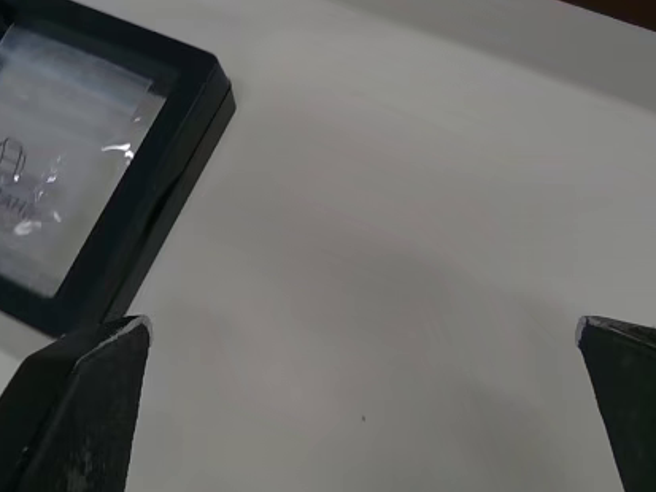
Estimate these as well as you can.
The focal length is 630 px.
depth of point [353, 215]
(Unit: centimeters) Roughly 14.5 centimeters from the viewpoint.
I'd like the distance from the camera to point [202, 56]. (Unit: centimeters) Somewhere near 14.0 centimeters.
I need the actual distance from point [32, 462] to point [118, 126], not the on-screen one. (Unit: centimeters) Around 10.7 centimeters.
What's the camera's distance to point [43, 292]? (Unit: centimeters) Somewhere near 13.9 centimeters.
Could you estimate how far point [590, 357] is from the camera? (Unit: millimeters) Somewhere near 99 millimeters.
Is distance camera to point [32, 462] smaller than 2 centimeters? no
